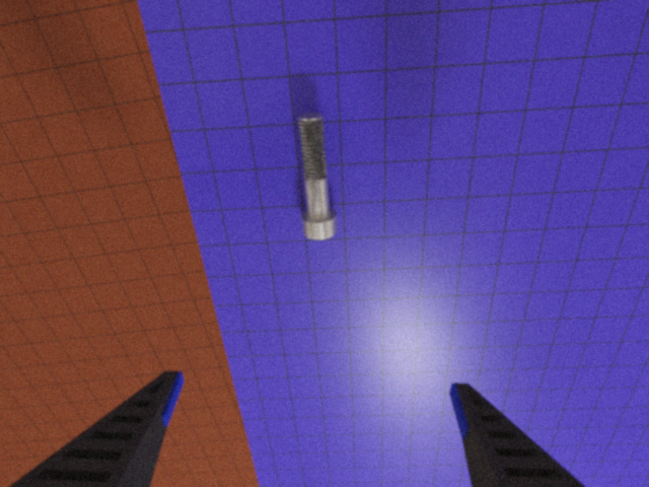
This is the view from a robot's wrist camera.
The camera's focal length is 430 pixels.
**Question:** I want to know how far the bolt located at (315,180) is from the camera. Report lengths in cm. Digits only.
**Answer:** 14.0

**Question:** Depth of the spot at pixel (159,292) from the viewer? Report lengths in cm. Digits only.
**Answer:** 17.8

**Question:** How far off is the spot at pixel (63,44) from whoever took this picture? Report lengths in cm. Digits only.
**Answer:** 13.0

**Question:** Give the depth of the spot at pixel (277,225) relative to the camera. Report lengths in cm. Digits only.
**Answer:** 16.0

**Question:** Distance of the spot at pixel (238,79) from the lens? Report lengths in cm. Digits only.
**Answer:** 13.4

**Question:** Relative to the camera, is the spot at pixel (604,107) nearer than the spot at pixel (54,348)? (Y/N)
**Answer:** Y

